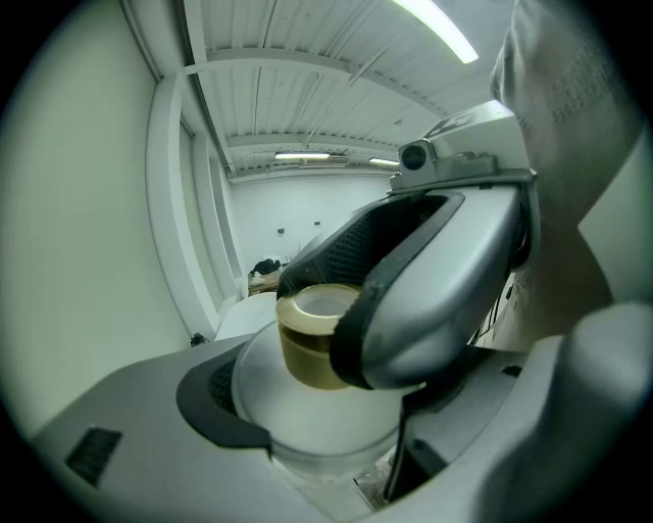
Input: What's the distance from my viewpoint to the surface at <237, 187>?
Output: It's roughly 3.53 m from the lens.
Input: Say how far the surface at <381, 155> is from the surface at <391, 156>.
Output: 0.38 m
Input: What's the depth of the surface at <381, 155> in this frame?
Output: Somewhere near 4.04 m.
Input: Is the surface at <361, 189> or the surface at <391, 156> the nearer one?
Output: The surface at <391, 156> is closer to the camera.
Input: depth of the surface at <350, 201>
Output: Somewhere near 5.02 m.
